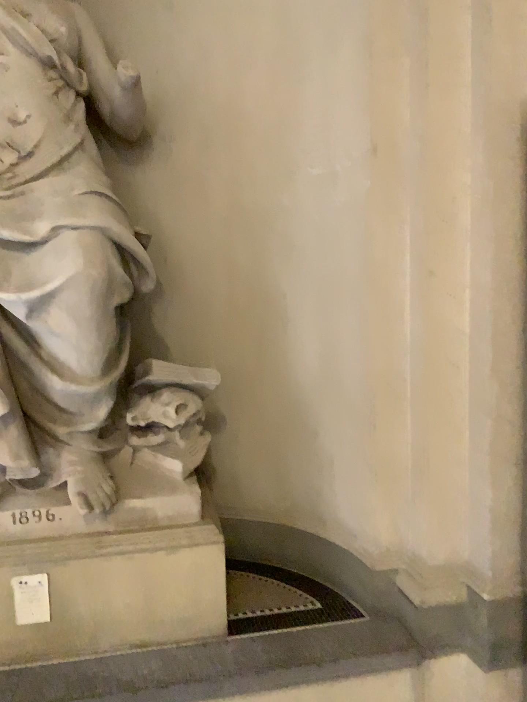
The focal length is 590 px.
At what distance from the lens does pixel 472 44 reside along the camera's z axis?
242 cm

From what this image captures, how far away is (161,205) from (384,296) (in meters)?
1.46

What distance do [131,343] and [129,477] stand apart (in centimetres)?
72

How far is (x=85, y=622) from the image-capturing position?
8.14 ft

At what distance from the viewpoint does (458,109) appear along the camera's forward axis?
2471 mm

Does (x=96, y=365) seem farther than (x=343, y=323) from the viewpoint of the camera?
No

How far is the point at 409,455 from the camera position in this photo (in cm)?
275

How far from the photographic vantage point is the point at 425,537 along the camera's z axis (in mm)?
2717

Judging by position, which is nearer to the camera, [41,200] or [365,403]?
[41,200]

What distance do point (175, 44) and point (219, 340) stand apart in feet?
5.53

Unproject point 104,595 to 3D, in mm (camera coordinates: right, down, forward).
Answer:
(-681, 1047, 2490)

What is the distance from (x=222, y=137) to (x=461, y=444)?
6.80 ft

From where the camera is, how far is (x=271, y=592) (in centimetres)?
300

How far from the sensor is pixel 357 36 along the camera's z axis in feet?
8.69

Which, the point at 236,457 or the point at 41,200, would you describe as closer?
the point at 41,200

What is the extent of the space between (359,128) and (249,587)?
2338 millimetres

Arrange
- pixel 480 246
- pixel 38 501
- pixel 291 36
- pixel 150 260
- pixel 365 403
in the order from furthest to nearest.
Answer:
pixel 150 260 > pixel 291 36 > pixel 365 403 > pixel 38 501 > pixel 480 246

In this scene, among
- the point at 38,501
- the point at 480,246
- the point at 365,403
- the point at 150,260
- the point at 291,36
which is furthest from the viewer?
the point at 150,260

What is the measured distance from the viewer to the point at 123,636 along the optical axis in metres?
2.51

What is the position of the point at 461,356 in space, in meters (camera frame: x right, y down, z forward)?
(0.84, 0.03, 2.50)

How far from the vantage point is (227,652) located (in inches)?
96.7

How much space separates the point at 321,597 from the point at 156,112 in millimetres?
2789

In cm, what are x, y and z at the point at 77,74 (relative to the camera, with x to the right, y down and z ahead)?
(-91, -134, 284)
